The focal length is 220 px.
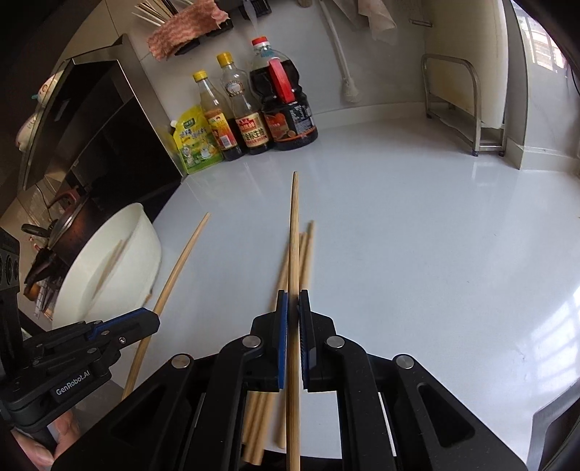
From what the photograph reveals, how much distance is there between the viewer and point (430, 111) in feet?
1.231

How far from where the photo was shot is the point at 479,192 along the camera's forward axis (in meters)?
0.211

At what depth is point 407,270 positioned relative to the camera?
0.613 ft

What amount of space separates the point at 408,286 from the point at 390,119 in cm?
44.0

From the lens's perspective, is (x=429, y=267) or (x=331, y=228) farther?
(x=331, y=228)

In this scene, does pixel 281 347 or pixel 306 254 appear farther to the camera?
pixel 306 254

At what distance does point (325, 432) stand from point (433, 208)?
0.254 metres

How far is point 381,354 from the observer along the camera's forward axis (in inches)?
5.84

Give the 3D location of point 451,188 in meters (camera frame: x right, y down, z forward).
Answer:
(0.213, -0.079, 0.234)

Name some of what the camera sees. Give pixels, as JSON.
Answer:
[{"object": "dark pot", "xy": [69, 217]}]

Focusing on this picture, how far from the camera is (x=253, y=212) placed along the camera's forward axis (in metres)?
0.325

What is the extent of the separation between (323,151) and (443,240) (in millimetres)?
283

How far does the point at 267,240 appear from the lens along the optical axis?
0.901 ft

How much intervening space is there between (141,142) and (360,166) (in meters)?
0.562

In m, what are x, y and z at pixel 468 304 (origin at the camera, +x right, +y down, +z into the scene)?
(0.153, 0.050, 0.143)

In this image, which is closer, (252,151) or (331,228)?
(331,228)

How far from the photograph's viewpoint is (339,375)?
0.209ft

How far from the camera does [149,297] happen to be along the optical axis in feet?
0.900
